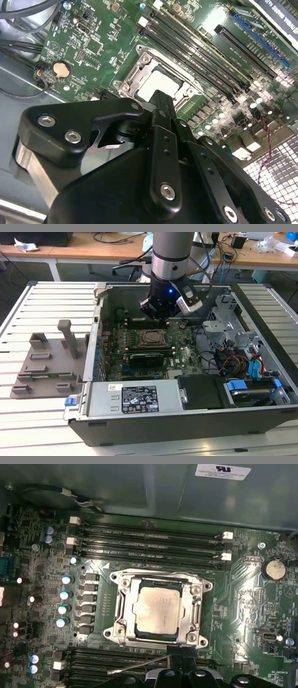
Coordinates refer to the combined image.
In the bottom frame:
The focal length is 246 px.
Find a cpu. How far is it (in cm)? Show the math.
Pixel: (160, 608)
Opposite edges: (132, 609), (178, 612)
Apparent size = sqrt((178 - 132)^2 + (612 - 609)^2) = 46 px
Real size ≈ 4.5 cm
Depth = focal length * real size / apparent size = 246 * 4.5 / 46 = 24.1 cm
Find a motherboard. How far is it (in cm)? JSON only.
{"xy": [247, 597], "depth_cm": 25.1}
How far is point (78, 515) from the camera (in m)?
0.252
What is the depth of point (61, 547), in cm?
25.0
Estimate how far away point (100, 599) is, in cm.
24.6
